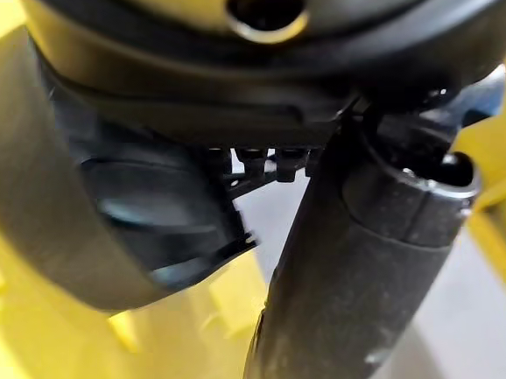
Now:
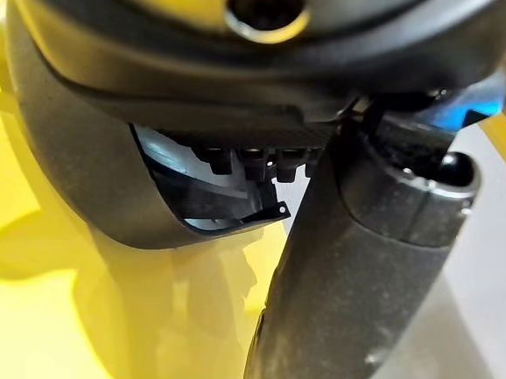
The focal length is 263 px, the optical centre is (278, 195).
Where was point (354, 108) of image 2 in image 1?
on the gripper
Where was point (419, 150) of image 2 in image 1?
on the gripper
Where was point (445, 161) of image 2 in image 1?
on the gripper
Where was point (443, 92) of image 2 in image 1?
on the gripper
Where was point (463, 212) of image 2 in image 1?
on the gripper
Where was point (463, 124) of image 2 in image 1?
on the gripper
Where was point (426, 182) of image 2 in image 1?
on the gripper
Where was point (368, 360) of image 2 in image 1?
on the gripper
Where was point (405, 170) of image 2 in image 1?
on the gripper
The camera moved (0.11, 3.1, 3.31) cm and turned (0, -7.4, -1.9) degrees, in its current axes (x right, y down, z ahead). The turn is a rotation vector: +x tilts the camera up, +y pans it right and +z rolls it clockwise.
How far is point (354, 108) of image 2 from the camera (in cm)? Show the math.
In image 1: it moves with the camera, so can't triangulate
Depth by eye: about 5.7 cm
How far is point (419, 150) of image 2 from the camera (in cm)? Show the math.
In image 1: it moves with the camera, so can't triangulate
Depth by eye: about 5.6 cm
